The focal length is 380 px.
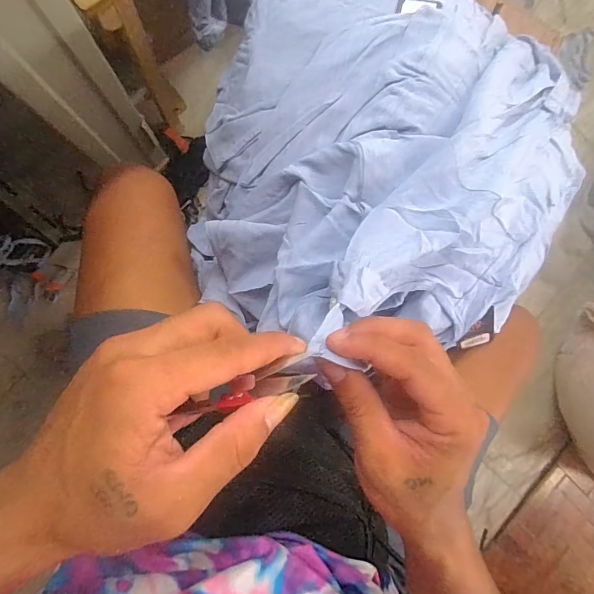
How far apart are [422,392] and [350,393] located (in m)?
0.039

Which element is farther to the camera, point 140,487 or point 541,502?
point 541,502

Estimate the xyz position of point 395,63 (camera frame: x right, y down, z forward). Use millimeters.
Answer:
(99, -237, 372)

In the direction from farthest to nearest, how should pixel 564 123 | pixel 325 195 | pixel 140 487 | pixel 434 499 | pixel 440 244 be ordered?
pixel 564 123
pixel 325 195
pixel 440 244
pixel 434 499
pixel 140 487

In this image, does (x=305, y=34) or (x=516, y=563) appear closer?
(x=305, y=34)

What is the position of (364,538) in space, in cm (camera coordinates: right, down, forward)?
(6.2, 21.8, 36.2)

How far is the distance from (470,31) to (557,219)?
24.5 centimetres

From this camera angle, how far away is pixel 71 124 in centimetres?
54.5

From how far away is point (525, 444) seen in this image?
1.078 metres

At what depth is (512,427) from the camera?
1.087 meters

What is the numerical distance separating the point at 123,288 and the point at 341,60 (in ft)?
1.090

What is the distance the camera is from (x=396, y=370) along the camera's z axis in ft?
0.679

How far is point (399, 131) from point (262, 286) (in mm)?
214

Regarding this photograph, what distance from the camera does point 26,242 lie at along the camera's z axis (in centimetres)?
79.1

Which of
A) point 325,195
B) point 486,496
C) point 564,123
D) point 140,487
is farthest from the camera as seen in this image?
point 486,496

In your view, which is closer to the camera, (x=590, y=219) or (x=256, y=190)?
(x=256, y=190)

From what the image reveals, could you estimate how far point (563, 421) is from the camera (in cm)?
107.6

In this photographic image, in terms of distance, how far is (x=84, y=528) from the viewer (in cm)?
16.7

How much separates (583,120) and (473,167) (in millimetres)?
1100

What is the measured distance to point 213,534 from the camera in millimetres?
311

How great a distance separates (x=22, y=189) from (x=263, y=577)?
95.1 centimetres

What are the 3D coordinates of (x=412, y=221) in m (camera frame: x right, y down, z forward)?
(0.104, -0.069, 0.340)

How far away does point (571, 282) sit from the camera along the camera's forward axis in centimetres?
111.8
